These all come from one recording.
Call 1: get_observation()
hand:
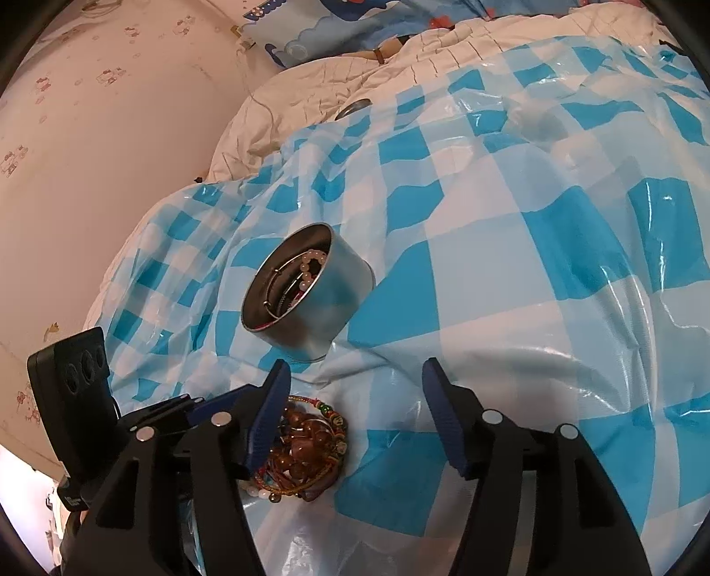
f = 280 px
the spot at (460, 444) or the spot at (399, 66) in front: The spot at (460, 444)
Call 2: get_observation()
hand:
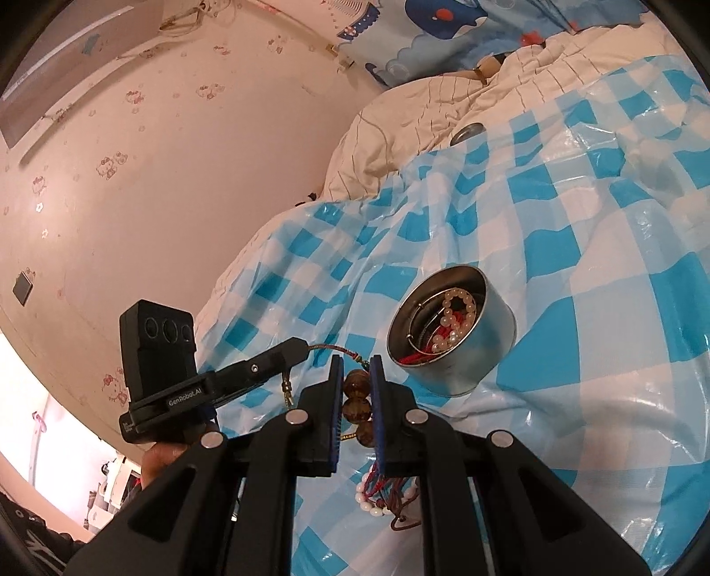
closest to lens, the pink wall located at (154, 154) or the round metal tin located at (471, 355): The round metal tin
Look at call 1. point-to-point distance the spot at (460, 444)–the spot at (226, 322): 27.3 cm
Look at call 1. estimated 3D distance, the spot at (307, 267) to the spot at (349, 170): 15.8 cm
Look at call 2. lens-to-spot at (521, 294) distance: 19.5 cm
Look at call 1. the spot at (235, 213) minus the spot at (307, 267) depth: 30.0 cm
